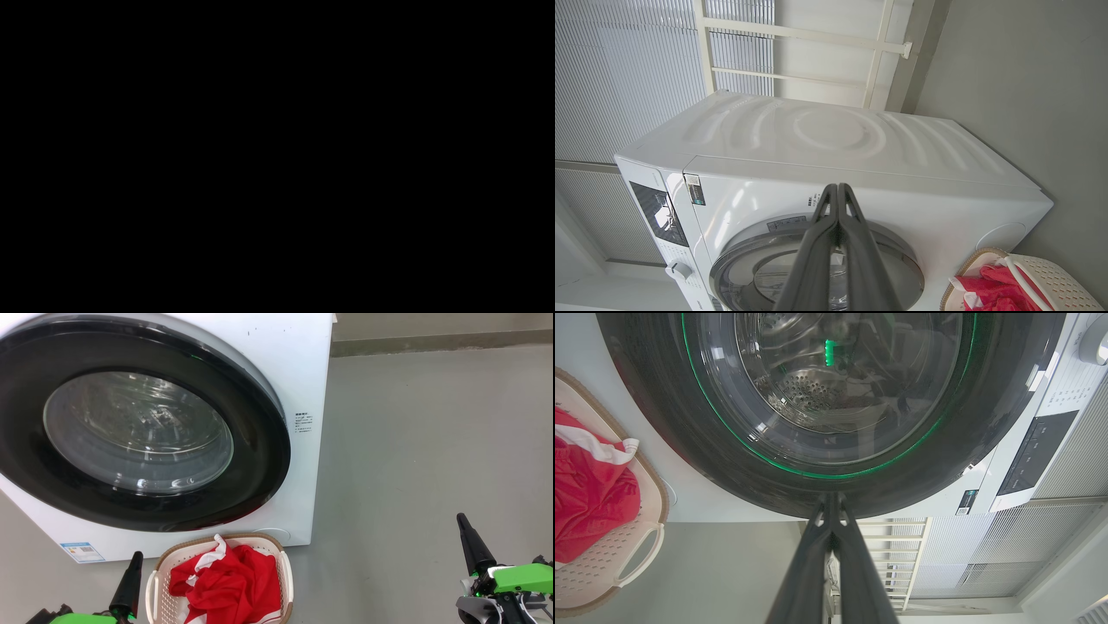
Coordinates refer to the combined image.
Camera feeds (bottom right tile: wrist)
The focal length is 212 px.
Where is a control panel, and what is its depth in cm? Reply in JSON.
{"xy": [1034, 455], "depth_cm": 33.2}
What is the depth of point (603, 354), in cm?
25.0
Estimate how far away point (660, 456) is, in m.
0.34
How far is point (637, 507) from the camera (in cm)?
34.5
